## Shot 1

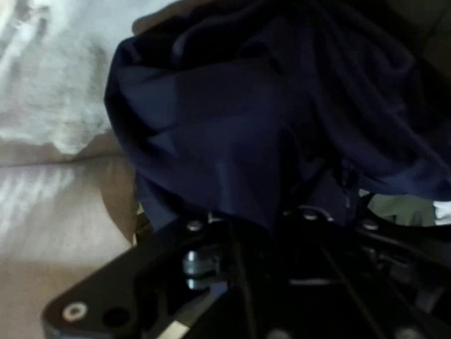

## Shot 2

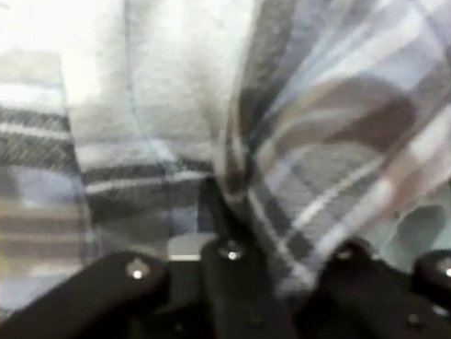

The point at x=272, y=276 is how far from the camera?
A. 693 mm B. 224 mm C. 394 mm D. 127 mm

D

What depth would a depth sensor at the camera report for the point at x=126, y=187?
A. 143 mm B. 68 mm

A

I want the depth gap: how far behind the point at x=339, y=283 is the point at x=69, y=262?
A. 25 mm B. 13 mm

A

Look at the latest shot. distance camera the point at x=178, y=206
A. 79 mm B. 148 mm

B

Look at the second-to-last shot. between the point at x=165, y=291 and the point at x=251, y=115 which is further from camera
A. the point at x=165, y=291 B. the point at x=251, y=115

B

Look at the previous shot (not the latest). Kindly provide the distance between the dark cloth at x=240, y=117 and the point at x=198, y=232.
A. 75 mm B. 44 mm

B

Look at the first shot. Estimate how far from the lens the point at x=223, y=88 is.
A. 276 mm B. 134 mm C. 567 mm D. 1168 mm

B

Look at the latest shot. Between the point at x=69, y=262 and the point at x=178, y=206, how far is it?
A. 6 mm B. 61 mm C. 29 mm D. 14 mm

C

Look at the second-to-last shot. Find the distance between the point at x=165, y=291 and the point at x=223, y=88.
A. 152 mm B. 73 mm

B

